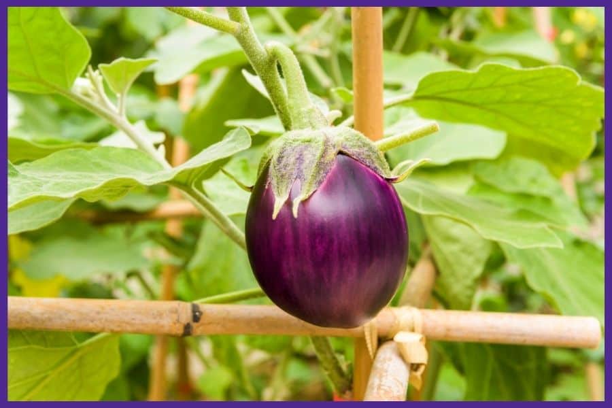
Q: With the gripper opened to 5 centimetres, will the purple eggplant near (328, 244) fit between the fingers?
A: no
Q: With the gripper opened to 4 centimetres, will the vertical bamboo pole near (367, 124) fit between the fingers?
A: yes
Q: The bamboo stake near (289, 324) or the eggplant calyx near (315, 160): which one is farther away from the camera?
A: the bamboo stake
